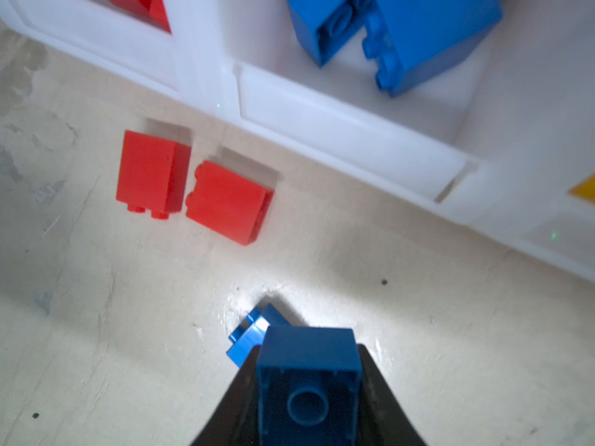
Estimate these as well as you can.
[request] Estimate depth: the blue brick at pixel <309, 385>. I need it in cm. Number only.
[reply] 8.0
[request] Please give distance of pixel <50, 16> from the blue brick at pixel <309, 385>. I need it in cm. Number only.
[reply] 18.4
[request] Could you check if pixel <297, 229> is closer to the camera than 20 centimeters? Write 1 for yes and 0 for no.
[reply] 1
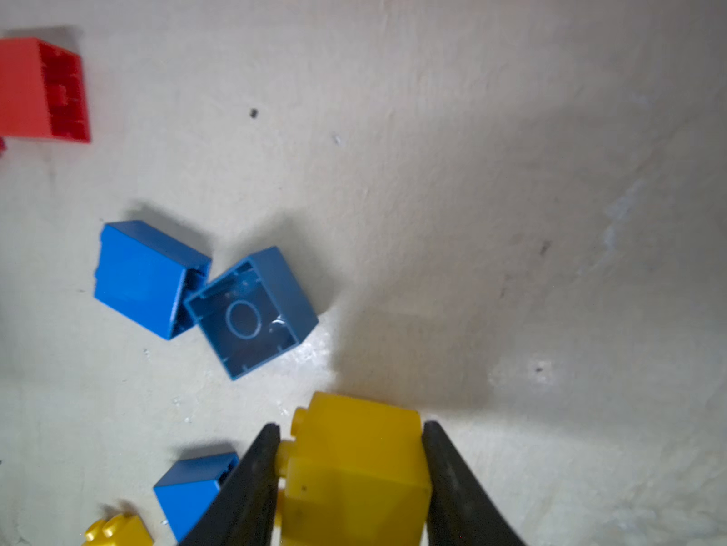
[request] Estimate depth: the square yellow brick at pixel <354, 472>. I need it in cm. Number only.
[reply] 8.2
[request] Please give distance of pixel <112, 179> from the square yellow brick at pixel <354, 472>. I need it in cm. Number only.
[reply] 14.3
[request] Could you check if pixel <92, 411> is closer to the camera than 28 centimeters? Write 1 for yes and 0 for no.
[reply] 1
